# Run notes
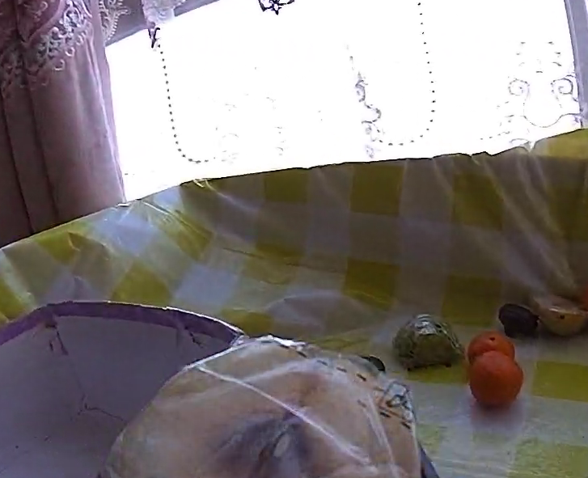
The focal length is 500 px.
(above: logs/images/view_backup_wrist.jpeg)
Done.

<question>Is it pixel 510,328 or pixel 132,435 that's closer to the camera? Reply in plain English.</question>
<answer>Should be pixel 132,435.</answer>
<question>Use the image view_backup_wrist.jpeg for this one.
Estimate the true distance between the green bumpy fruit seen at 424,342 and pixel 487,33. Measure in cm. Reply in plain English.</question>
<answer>About 41.0 centimeters, straight-line.</answer>
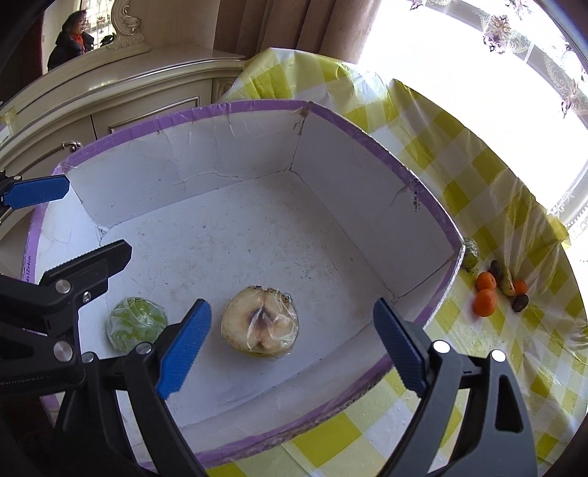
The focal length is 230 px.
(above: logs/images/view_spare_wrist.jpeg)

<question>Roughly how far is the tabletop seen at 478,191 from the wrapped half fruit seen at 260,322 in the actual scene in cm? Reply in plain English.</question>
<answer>They're about 44.9 centimeters apart.</answer>
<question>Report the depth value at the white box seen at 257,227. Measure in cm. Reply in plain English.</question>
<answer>26.3 centimeters, roughly.</answer>
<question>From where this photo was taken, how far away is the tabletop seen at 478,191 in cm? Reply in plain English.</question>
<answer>Roughly 32.6 centimeters.</answer>
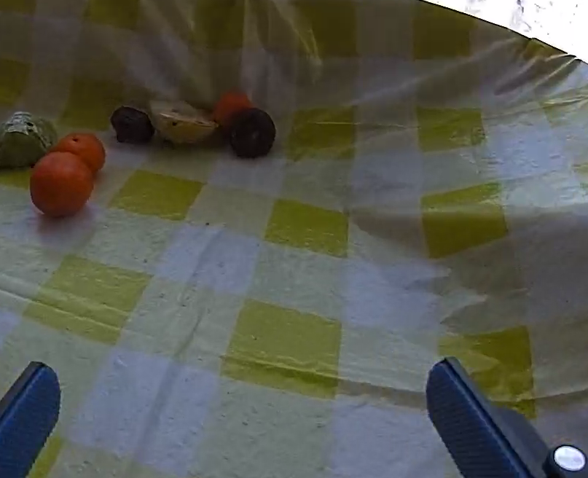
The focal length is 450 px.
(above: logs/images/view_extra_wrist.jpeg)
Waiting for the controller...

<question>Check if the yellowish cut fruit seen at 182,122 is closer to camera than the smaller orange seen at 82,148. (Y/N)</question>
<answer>N</answer>
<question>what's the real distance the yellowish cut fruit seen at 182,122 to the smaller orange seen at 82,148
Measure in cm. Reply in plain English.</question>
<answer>That's roughly 8.7 centimeters.</answer>
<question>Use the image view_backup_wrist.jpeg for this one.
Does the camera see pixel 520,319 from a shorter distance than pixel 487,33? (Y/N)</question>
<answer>Y</answer>
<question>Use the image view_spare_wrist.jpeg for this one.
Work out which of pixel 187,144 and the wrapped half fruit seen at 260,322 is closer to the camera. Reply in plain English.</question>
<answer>The wrapped half fruit seen at 260,322 is the nearer one.</answer>
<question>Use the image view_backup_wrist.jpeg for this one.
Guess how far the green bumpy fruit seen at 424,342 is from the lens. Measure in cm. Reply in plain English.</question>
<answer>Approximately 42.7 centimeters.</answer>
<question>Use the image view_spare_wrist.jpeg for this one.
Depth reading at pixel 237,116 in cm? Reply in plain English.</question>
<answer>Looks like 22.0 centimeters.</answer>
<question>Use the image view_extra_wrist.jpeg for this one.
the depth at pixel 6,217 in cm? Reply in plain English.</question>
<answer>Approximately 26.6 centimeters.</answer>
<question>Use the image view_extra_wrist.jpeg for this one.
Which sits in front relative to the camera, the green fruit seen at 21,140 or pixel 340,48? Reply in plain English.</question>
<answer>The closer one is the green fruit seen at 21,140.</answer>
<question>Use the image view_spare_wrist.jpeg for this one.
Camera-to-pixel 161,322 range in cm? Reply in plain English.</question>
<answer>Estimated at 16.6 centimeters.</answer>
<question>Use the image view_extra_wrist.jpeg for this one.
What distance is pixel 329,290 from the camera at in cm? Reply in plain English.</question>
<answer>27.0 centimeters from the camera.</answer>
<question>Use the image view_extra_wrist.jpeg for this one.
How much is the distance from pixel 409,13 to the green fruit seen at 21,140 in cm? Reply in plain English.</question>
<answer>About 35.9 centimeters apart.</answer>
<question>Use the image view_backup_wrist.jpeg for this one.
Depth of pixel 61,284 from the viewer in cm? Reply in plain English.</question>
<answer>Depth: 46.1 centimeters.</answer>
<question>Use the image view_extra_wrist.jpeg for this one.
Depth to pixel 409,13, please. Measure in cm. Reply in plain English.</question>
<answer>The camera is 37.4 centimeters from pixel 409,13.</answer>
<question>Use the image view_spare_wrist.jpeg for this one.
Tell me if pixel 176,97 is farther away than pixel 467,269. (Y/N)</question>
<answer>Y</answer>
